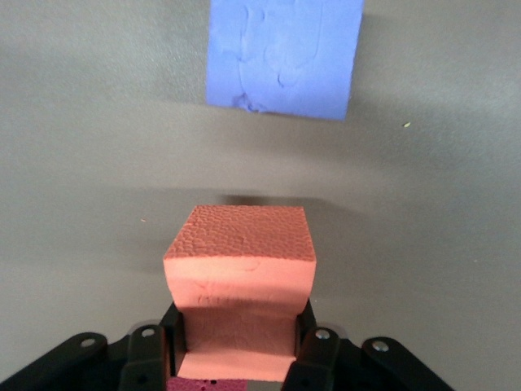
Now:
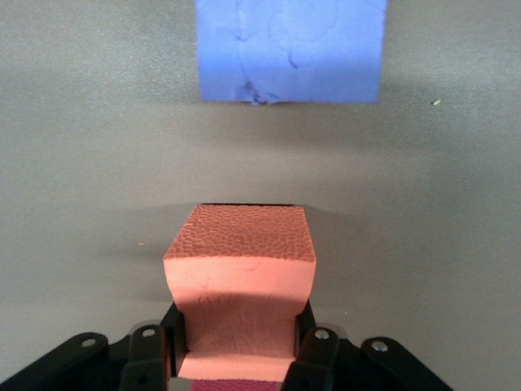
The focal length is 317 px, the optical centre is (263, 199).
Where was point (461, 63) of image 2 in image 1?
[429, 94]
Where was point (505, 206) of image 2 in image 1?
[461, 220]
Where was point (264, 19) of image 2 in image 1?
[261, 47]
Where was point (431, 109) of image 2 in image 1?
[401, 130]
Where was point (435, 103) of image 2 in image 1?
[405, 125]
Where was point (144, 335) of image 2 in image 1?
on the gripper
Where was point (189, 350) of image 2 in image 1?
moved
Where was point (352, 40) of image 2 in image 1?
[327, 70]
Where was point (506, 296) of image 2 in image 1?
[457, 300]
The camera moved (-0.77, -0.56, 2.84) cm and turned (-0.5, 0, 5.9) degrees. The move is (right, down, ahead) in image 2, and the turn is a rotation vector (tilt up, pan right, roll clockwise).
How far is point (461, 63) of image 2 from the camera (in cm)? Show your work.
Match in image 1: (429, 94)
Lens distortion: small
With the camera's turn undone = (429, 94) rotated by (0.5, 0, -5.9) degrees = (418, 74)
Shift in x = 418 - 461 = -43 px
Pixels from centre = 418 - 263 = 155 px
Depth = (focal length · move right - pixels from centre · move ahead) / shift = (317 · (-0.77) - 155 · 2.84) / (-43) = (-244.09 - 440.2) / (-43) = -684.29 / (-43) = 15.9 cm
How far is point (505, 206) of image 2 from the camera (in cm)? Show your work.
Match in image 1: (461, 220)
Lens distortion: small
With the camera's turn undone = (461, 220) rotated by (0.5, 0, -5.9) degrees = (462, 197)
Shift in x = 462 - 505 = -43 px
Pixels from centre = 462 - 263 = 199 px
Depth = (focal length · move right - pixels from centre · move ahead) / shift = (317 · (-0.77) - 199 · 2.84) / (-43) = (-244.09 - 565.16) / (-43) = -809.25 / (-43) = 18.8 cm
